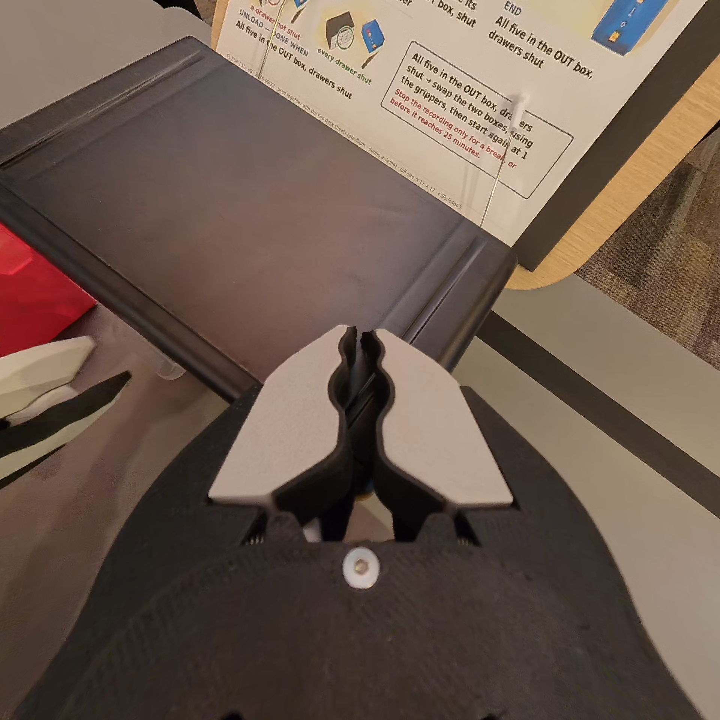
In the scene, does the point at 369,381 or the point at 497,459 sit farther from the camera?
the point at 369,381

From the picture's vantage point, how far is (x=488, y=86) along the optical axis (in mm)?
198

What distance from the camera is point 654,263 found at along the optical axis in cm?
143.0

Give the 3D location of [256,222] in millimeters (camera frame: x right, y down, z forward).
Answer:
(-54, -71, 157)

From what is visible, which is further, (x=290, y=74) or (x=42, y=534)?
(x=42, y=534)

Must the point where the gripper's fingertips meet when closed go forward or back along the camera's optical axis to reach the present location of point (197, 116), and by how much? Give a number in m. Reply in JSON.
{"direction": "forward", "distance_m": 0.030}

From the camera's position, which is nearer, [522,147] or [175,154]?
[175,154]

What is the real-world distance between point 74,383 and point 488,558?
0.43 metres

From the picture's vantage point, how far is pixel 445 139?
0.21 meters

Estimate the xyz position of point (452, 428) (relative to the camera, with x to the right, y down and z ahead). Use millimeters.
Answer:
(25, 18, 80)

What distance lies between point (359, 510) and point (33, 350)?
0.28 meters

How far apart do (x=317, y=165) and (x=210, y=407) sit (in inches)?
10.51

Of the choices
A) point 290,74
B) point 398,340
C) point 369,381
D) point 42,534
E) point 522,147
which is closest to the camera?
point 398,340

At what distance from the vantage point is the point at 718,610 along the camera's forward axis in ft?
1.07

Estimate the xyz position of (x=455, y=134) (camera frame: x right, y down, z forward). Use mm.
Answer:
(67, -158, 211)

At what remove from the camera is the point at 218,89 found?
0.599 feet

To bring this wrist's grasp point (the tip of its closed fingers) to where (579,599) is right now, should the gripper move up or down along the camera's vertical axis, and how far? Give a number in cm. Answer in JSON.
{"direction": "down", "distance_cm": 4.9}

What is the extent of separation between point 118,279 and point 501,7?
269 mm

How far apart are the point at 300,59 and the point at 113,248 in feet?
0.67

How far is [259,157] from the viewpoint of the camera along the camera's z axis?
0.17m

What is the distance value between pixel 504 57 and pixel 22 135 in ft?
0.91

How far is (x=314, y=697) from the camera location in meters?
0.04

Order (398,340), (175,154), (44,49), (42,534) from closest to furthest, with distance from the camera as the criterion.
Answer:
(398,340), (175,154), (42,534), (44,49)

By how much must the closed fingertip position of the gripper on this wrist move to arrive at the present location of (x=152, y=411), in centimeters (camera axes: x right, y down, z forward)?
(-22.2, 6.5, 18.0)

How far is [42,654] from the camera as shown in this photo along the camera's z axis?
255mm

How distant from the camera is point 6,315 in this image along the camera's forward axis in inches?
10.79

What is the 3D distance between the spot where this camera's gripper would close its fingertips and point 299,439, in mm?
75
